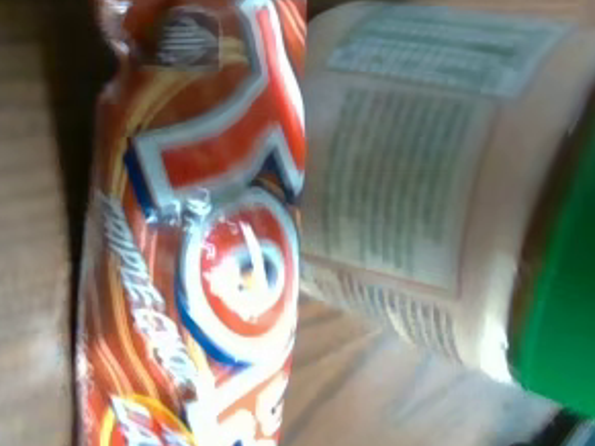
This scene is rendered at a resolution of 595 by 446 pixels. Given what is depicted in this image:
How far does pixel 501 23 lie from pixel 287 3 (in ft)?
0.136

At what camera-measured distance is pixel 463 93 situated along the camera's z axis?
0.113m

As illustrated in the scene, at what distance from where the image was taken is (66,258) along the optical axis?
114 millimetres

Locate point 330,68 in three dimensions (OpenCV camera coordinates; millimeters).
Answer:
(5, -29, 127)

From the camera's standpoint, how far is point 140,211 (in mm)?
94

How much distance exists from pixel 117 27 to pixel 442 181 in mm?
56

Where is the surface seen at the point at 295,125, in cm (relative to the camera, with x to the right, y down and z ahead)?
(-0.1, -1.5, 10.4)

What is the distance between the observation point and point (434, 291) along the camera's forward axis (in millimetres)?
114

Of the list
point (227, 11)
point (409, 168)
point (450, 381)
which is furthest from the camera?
point (450, 381)

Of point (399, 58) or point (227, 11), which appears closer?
point (227, 11)

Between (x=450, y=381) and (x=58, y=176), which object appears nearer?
(x=58, y=176)

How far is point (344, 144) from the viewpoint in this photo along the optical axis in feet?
0.398

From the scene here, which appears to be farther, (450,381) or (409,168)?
(450,381)

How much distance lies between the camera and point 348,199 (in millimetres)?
121

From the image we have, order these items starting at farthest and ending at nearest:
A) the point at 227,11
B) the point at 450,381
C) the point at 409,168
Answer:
the point at 450,381 > the point at 409,168 > the point at 227,11

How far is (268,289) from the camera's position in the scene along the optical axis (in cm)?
10.8

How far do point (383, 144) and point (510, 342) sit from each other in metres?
0.038

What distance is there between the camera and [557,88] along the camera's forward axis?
0.105 metres

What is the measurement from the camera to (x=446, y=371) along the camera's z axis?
302 mm

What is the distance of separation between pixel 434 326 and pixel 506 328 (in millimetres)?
14

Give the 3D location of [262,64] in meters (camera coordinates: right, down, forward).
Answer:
(-0.005, -0.023, 0.096)
